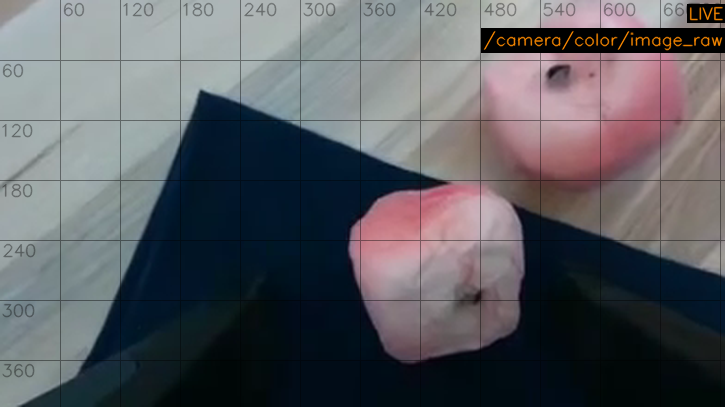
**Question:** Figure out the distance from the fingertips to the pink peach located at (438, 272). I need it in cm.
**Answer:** 2.3 centimeters

